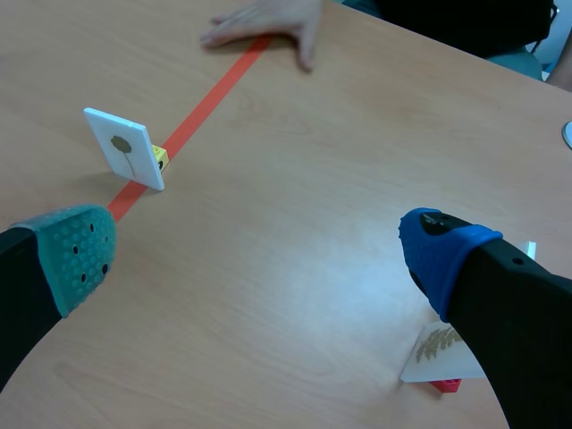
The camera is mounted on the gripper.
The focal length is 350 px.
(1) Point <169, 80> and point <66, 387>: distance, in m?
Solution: Close to 0.352 m.
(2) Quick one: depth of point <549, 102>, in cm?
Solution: Its depth is about 52.6 cm.
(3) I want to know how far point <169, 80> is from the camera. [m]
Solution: Close to 0.443 m.
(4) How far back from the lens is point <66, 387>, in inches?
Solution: Around 10.7 in.
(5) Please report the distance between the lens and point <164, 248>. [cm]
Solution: It's 33.6 cm away.
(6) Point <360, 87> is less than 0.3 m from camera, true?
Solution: no
